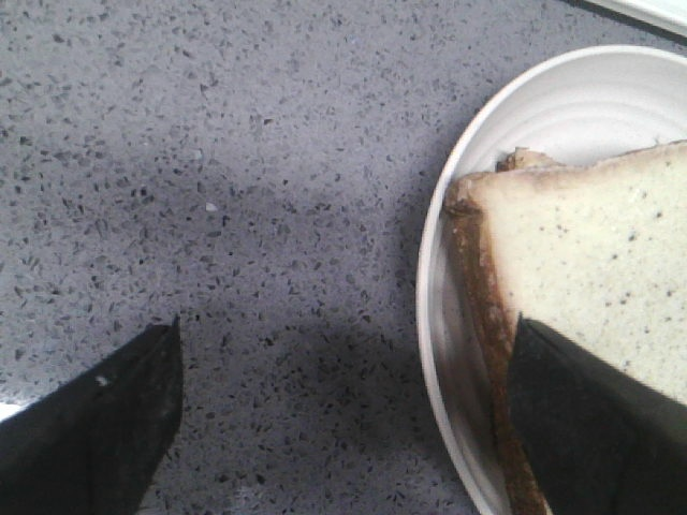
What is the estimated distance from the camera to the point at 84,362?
148mm

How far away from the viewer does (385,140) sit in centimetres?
18.9

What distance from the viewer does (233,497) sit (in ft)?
0.501

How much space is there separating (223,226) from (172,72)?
0.172 ft

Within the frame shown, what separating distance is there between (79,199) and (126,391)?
0.301 feet

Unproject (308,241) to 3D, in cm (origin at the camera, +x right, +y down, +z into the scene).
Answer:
(-1.2, 0.3, 17.3)

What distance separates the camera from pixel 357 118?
7.35 inches

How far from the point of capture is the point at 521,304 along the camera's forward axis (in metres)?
0.148

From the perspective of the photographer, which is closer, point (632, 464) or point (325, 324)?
point (632, 464)

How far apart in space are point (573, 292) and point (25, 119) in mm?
166

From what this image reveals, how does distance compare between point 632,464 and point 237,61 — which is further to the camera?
point 237,61

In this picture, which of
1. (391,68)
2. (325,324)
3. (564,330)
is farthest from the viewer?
(391,68)

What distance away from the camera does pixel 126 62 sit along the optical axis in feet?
0.544

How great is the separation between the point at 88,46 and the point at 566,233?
15.4 cm

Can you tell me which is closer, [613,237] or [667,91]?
[613,237]

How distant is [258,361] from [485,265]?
2.91 inches

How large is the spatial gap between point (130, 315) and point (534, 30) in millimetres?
189

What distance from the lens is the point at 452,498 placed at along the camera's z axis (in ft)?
0.568

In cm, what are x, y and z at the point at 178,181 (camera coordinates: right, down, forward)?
(-5.1, -1.6, 16.4)

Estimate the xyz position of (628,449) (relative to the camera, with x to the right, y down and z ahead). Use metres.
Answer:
(0.039, 0.029, 0.072)

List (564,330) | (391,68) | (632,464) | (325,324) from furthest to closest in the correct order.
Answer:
(391,68), (325,324), (564,330), (632,464)

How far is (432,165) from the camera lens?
19.3cm

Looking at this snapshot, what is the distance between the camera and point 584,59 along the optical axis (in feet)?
0.621
